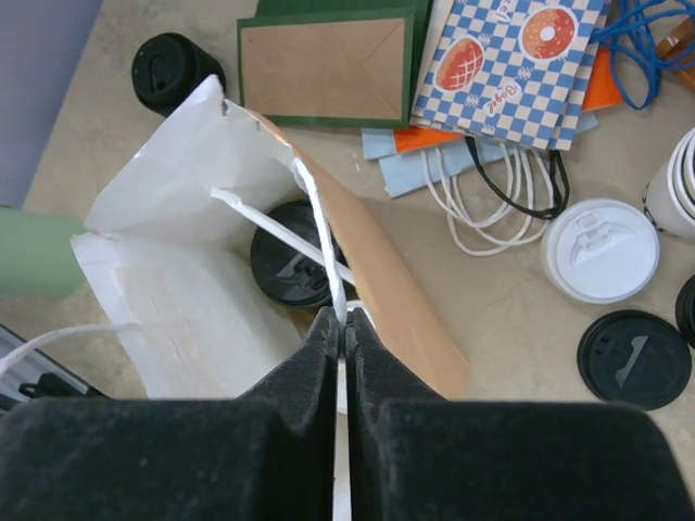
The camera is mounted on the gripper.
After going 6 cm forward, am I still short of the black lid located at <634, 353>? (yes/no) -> Yes.
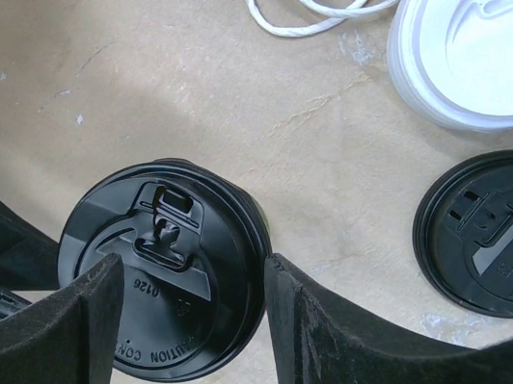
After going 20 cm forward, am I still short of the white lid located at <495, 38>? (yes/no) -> No.
